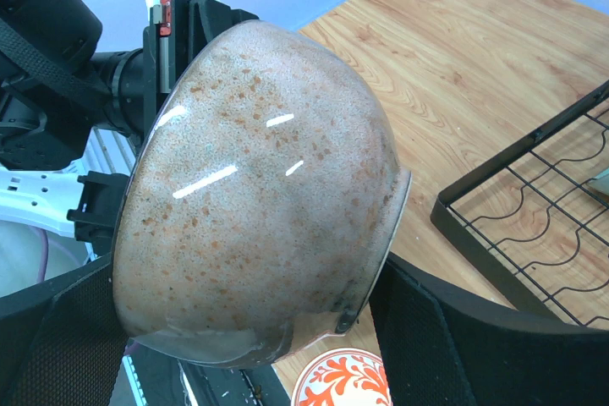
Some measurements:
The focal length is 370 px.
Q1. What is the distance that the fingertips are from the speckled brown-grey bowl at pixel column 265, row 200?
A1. 6.2 centimetres

